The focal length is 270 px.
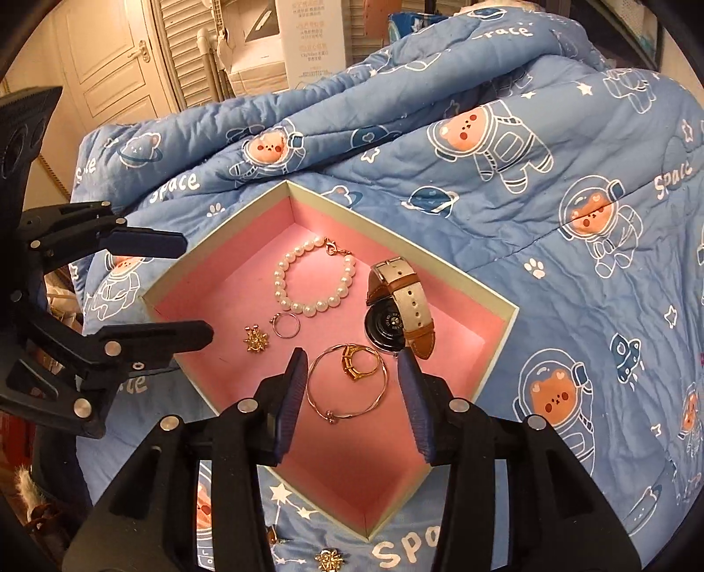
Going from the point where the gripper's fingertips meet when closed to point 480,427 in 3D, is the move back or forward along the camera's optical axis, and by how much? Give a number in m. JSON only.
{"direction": "back", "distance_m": 0.066}

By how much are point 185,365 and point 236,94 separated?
3.788ft

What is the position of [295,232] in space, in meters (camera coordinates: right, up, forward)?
(-0.051, 0.047, 0.241)

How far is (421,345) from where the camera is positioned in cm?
14.1

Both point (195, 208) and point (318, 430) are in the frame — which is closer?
point (318, 430)

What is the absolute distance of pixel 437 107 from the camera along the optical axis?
22.8 cm

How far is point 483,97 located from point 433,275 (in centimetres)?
23.6

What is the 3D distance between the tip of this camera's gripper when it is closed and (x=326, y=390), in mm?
50

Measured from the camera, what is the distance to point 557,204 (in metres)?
0.185

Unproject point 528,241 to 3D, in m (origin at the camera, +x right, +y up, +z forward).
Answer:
(0.167, 0.040, 0.214)

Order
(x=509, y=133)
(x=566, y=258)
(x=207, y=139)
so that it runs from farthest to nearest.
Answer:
(x=207, y=139), (x=566, y=258), (x=509, y=133)

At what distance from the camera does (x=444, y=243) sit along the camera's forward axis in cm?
22.6

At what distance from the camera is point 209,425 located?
0.228ft

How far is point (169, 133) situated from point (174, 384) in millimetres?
257

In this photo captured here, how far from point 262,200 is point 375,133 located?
0.134 m

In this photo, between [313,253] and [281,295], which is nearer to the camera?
[281,295]

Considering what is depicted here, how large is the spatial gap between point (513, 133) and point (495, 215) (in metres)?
0.080

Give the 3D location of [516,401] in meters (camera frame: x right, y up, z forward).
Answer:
(0.113, -0.080, 0.149)

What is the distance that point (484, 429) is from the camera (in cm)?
6.3

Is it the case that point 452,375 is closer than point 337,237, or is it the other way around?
point 452,375

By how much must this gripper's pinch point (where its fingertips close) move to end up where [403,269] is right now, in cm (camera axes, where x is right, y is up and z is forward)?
(2.7, 4.4, 1.4)

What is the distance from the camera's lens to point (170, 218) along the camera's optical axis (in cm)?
23.6

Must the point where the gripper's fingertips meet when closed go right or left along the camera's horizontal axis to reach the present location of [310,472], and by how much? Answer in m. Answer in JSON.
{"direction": "left", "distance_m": 0.026}

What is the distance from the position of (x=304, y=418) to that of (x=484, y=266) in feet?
0.604

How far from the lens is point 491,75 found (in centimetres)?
18.5

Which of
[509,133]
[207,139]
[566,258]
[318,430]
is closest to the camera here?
[318,430]

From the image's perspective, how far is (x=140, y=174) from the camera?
0.725 feet
